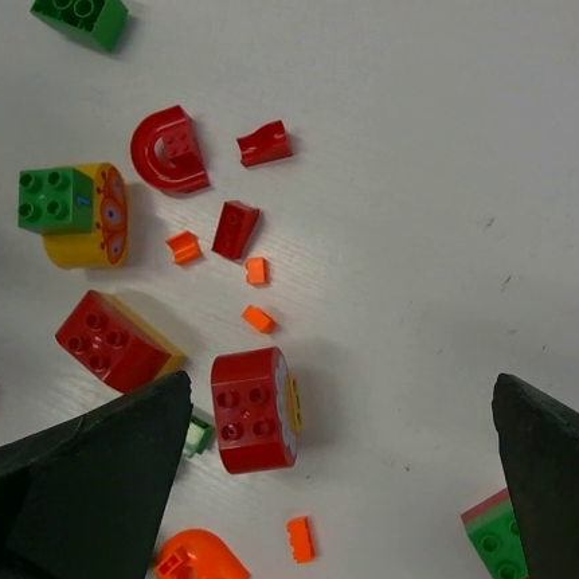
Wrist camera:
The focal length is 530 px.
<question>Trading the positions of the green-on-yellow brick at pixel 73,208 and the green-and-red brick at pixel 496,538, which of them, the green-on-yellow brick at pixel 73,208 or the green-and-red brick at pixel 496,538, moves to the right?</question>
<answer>the green-on-yellow brick</answer>
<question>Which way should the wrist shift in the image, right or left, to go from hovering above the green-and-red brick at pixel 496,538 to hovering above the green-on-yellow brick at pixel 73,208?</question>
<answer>left</answer>
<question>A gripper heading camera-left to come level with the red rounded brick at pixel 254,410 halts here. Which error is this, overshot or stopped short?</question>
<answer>stopped short</answer>
